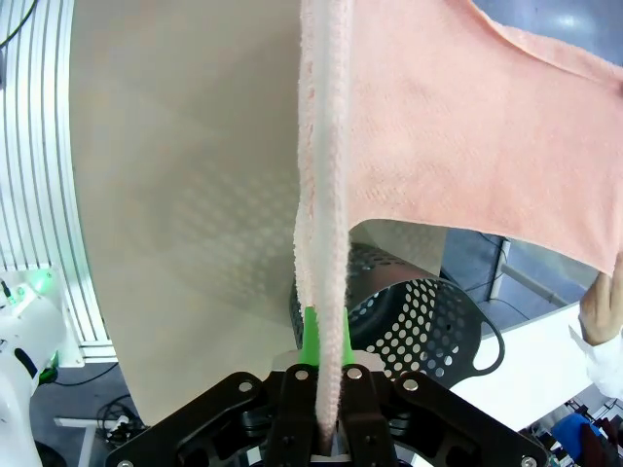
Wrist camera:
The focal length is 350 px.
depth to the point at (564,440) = 65.8 inches
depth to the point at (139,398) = 21.9 inches
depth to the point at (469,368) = 17.4 inches
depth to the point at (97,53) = 14.3 inches
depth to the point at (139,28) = 14.5 inches
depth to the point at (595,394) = 123.1 inches
